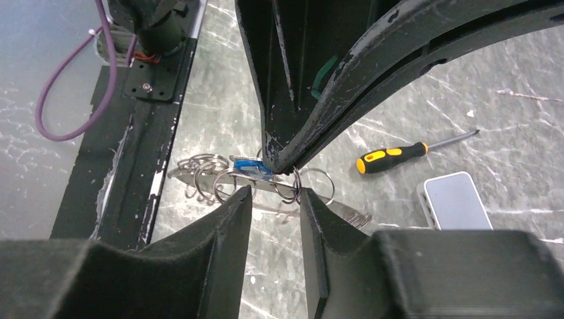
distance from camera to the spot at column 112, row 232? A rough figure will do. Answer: approximately 36 centimetres
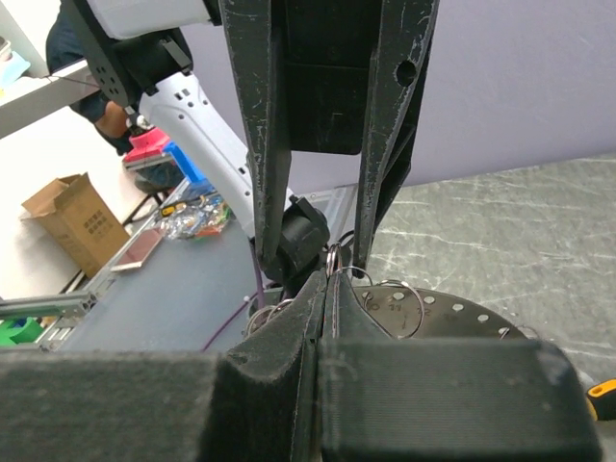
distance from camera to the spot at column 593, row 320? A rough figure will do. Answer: approximately 40 centimetres
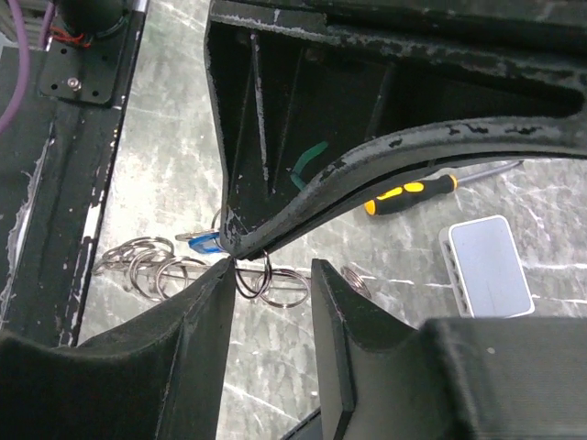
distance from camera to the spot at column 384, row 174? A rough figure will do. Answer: approximately 10 centimetres
